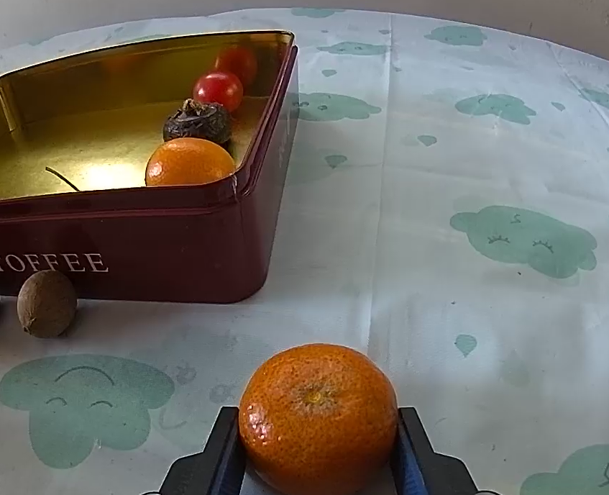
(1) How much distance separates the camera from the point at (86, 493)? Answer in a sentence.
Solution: It's roughly 107 millimetres from the lens.
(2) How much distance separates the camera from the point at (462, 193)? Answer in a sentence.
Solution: It's roughly 208 millimetres from the lens.
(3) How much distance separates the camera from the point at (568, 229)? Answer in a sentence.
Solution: It's roughly 189 millimetres from the lens.
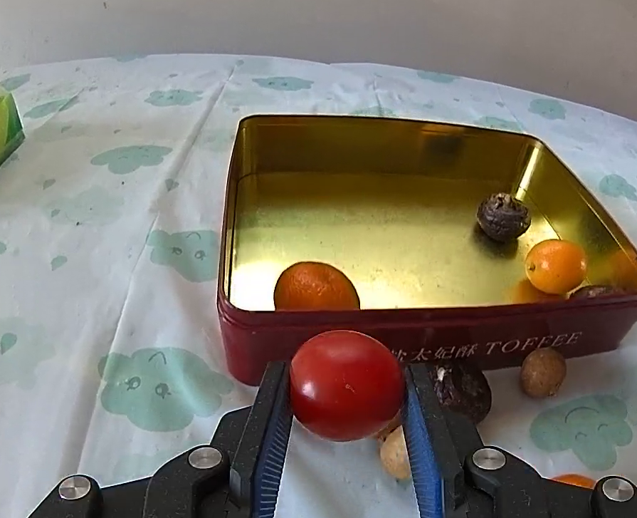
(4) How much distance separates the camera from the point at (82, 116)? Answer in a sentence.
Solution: It's roughly 390 millimetres from the lens.
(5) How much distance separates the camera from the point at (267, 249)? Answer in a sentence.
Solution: It's roughly 263 millimetres from the lens.
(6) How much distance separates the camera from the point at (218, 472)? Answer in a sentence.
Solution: It's roughly 74 millimetres from the lens.
